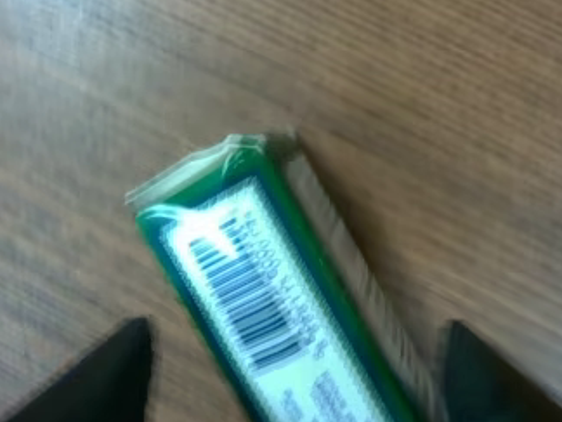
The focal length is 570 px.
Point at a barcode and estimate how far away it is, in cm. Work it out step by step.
Location: (250, 304)
Endpoints: (224, 253), (279, 362)
Span in the image = sqrt((279 - 224)**2 + (362 - 253)**2) = 122 px
Actual span ~ 2.0 cm
Distance from the camera = focal length * actual span / span in the image = 570 * 2.0 / 122 = 9.3 cm
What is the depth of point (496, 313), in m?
0.12
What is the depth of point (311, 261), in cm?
9.2
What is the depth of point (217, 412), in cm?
12.1
